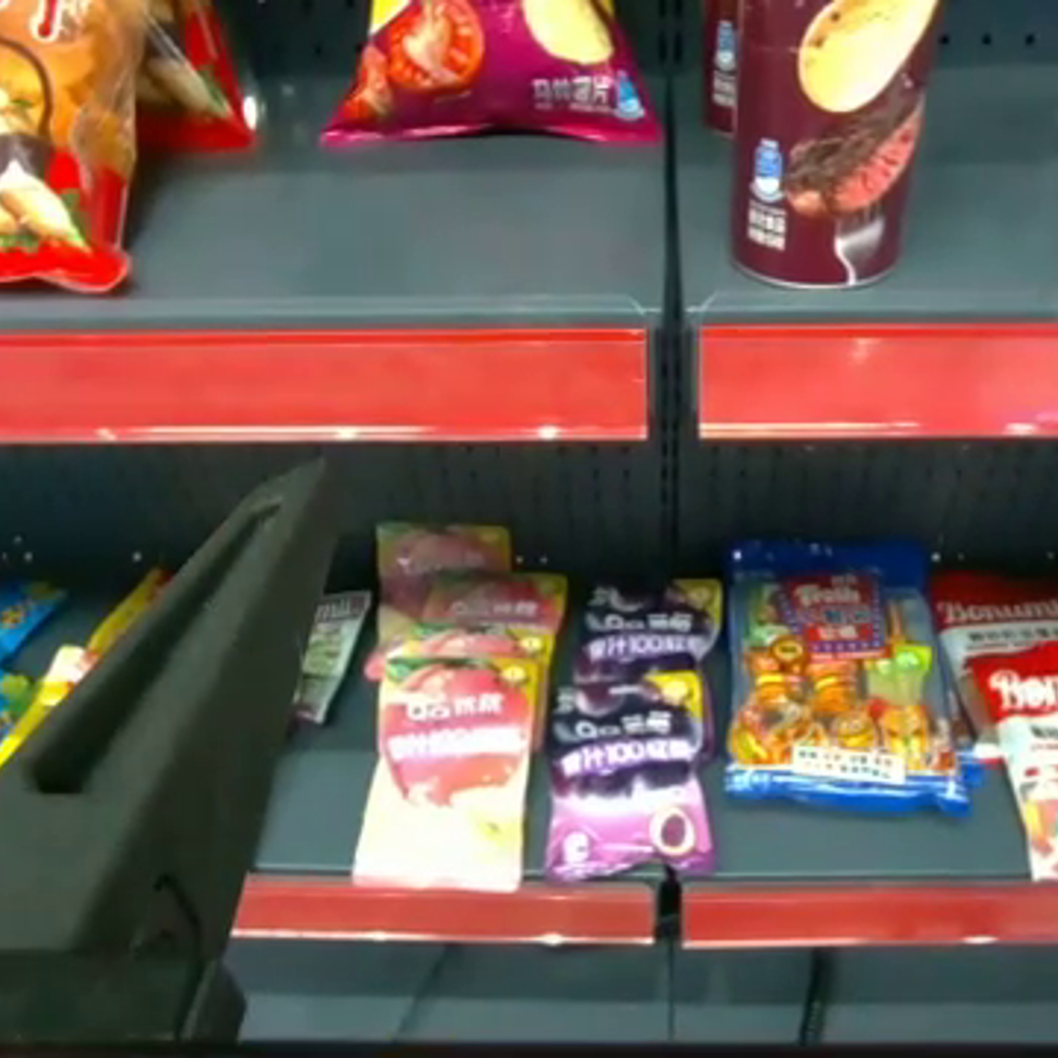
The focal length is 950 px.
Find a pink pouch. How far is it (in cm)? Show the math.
Location: (477, 63)
Opposite edges: (357, 72), (636, 72)
Span in pixels = 636 − 357 = 279 px
Real span ≈ 13.7 cm
Depth = focal length × real span / span in pixels = 950 × 13.7 / 279 = 46.6 cm
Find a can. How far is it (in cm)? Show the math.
Location: (836, 54)
Opposite edges: (737, 136), (919, 146)
Span in pixels = √((919 − 737)² + (146 − 136)²) = 182 px
Real span ≈ 6.2 cm
Depth = focal length × real span / span in pixels = 950 × 6.2 / 182 = 32.4 cm
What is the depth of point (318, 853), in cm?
63.4
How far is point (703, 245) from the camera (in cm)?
37.8
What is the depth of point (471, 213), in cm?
40.8
